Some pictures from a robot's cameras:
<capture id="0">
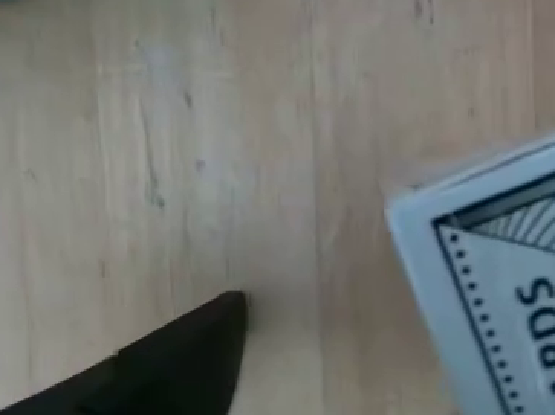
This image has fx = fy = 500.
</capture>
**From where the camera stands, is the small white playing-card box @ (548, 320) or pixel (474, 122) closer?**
Going with the small white playing-card box @ (548, 320).

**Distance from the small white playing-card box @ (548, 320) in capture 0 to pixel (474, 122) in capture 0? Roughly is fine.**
About 56 mm.

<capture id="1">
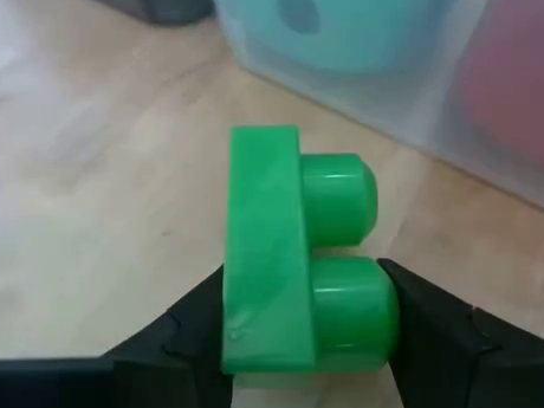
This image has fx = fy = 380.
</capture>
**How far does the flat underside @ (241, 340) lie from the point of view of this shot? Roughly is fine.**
74 mm from the camera.

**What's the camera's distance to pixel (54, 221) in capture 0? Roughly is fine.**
That's 114 mm.

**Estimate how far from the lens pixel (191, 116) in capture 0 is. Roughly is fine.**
The camera is 106 mm from pixel (191, 116) in capture 0.

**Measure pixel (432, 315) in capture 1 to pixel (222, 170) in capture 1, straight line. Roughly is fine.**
92 mm or so.

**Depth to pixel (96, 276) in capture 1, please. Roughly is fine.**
The depth is 125 mm.

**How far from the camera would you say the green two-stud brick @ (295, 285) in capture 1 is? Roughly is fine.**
Around 80 mm.

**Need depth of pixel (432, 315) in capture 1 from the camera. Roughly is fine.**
Roughly 72 mm.

